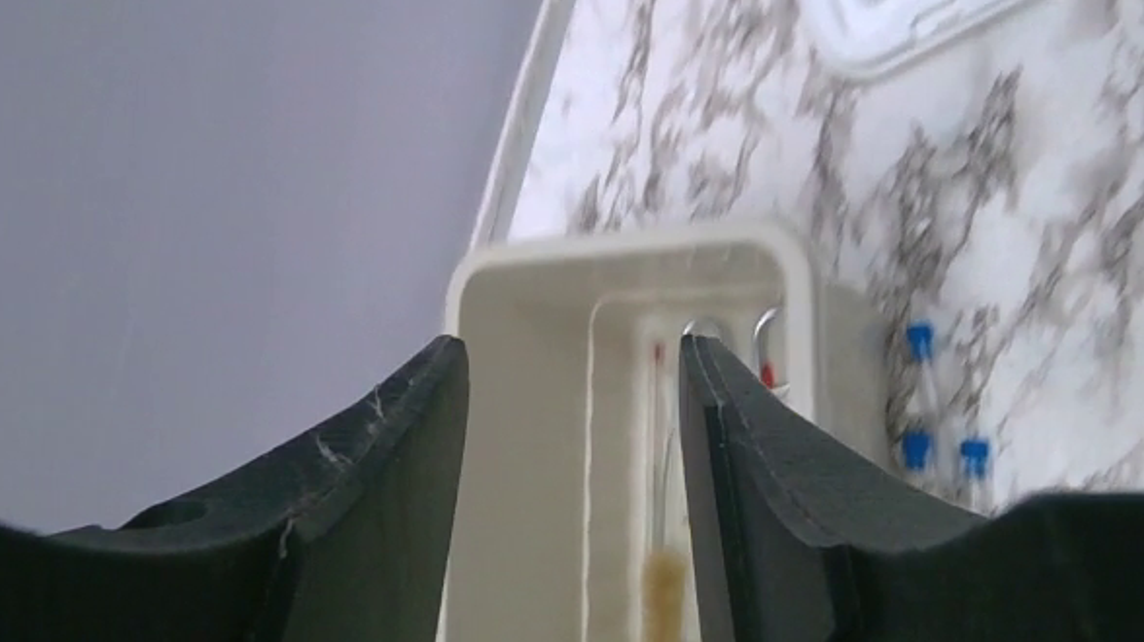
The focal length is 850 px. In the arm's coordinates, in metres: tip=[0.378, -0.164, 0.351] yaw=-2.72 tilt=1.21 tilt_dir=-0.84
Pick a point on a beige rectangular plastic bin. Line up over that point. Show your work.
Beige rectangular plastic bin: pixel (572, 308)
Spot straight below the gripper: (1037, 410)
Error right in the picture ≈ -0.235 m
Error up in the picture ≈ 0.066 m
Picture right, in the arm's axes = (cos(yaw), sin(yaw)) = (cos(-2.72), sin(-2.72)) = (-0.912, -0.409)
Picture up, in the arm's axes = (-sin(yaw), cos(yaw)) = (0.409, -0.912)
Move = error right × picture right + error up × picture up = -0.235 × (-0.912, -0.409) + 0.066 × (0.409, -0.912) = (0.241, 0.036) m
Target = tip + move = (0.378, -0.164) + (0.241, 0.036) = (0.619, -0.128) m
Distance to move = √(0.241² + 0.036²) = 0.244 m
Already lined up (within 0.02 m)? 0.244 ≥ 0.02, so no
